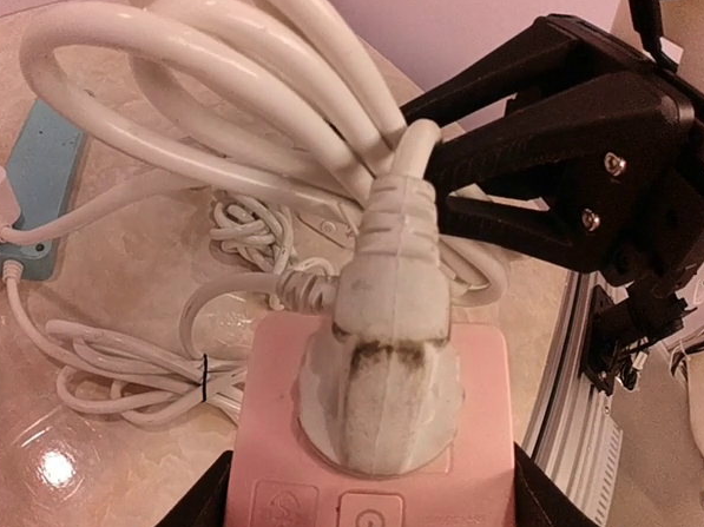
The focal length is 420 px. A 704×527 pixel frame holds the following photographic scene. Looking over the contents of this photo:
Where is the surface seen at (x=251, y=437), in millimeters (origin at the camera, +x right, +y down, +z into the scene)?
(-21, 36, 79)

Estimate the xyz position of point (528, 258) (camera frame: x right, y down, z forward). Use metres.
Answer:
(0.238, -0.006, 0.528)

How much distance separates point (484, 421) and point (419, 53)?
731 mm

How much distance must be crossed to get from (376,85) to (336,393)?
0.205ft

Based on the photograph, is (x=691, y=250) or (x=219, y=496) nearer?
(x=219, y=496)

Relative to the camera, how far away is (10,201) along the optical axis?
18.6 centimetres

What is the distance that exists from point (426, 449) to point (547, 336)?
0.451 meters

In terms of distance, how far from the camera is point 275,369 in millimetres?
85

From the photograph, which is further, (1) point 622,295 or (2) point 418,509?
(1) point 622,295

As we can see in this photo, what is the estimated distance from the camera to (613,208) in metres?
0.104

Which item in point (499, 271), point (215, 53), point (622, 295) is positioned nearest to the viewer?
point (215, 53)

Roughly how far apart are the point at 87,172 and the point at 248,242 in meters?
0.144

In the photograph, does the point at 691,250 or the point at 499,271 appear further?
the point at 499,271

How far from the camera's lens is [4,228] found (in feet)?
0.607

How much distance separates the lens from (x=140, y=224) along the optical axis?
10.89 inches

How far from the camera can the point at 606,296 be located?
1.947 ft

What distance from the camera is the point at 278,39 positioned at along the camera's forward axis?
6.8 cm

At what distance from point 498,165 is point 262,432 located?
82 mm

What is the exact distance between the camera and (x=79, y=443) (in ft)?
0.612

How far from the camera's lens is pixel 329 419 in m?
0.075

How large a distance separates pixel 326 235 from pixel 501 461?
0.975 feet

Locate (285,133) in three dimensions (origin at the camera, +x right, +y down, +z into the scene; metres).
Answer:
(-0.014, -0.027, 0.083)

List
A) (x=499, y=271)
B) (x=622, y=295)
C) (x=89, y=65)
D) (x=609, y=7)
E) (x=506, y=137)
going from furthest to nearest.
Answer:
(x=622, y=295) → (x=609, y=7) → (x=89, y=65) → (x=499, y=271) → (x=506, y=137)
